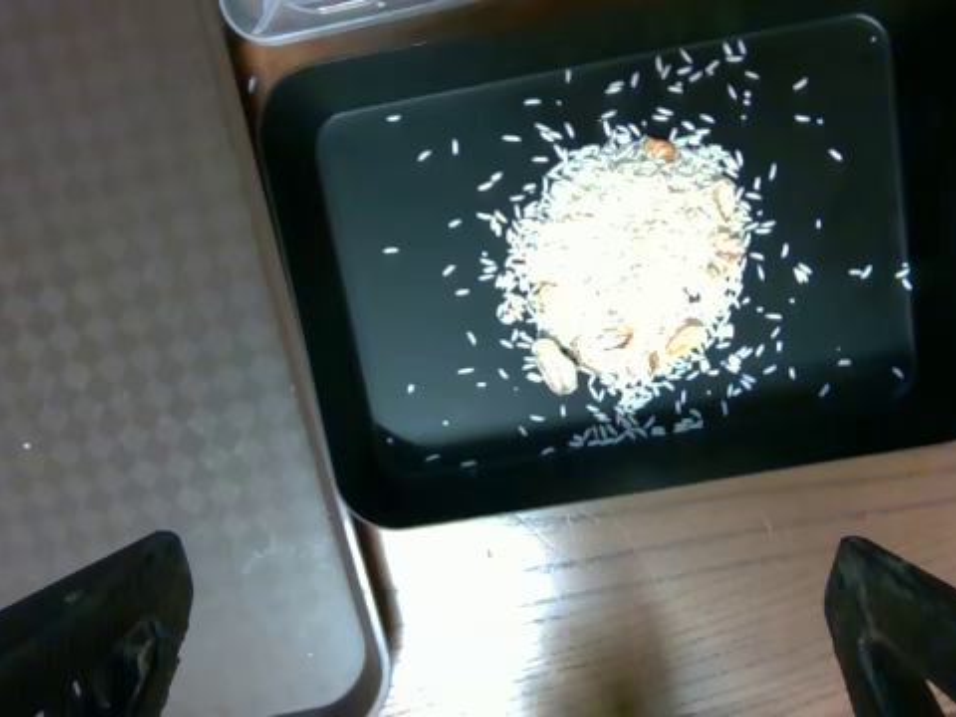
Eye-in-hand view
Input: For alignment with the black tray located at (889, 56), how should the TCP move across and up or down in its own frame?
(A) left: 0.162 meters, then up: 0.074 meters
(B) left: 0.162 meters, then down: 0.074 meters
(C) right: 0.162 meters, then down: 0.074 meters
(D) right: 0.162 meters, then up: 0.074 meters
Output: D
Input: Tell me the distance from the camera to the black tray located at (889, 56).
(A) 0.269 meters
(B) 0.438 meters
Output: A
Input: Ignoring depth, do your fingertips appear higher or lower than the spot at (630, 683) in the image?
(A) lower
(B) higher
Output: B
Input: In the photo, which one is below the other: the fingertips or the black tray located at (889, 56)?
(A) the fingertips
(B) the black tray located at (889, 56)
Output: A
